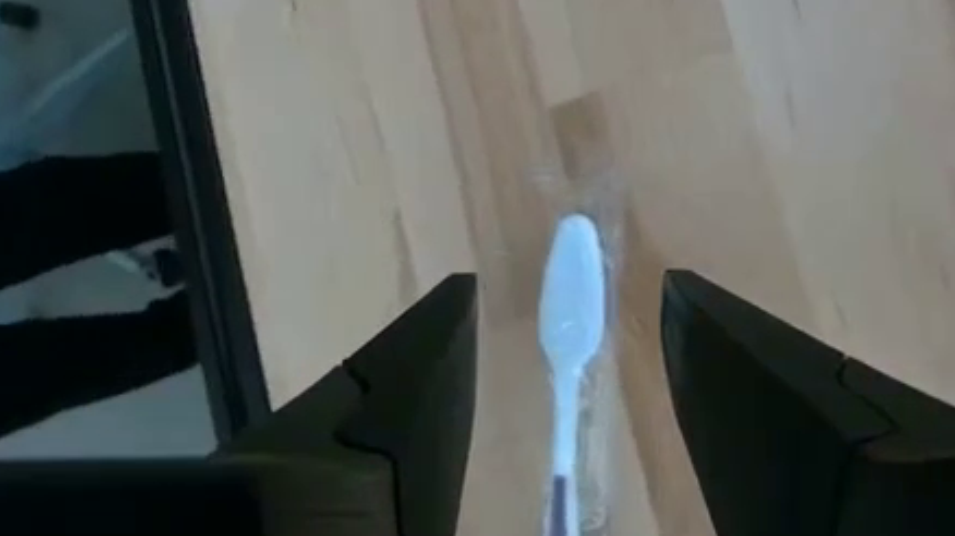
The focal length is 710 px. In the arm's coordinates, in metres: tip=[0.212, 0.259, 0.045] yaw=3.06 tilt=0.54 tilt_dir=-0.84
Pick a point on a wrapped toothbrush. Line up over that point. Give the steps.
Wrapped toothbrush: pixel (570, 293)
Going straight down, the gripper lands at: (658, 274)
Error right in the image ≈ -0.017 m
Error up in the image ≈ -0.003 m
Image right, in the arm's axes = (cos(yaw), sin(yaw)) = (cos(3.06), sin(3.06)) = (-0.997, 0.082)
Image up, in the arm's axes = (-sin(yaw), cos(yaw)) = (-0.082, -0.997)
Move = error right × image right + error up × image up = -0.017 × (-0.997, 0.082) + (-0.003) × (-0.082, -0.997) = (0.017, 0.002) m
Target = tip + move = (0.212, 0.259) + (0.017, 0.002) = (0.229, 0.261) m
Distance to move = √(0.017² + 0.002²) = 0.017 m
Lined up already (within 0.02 m)? 0.017 < 0.02, so yes
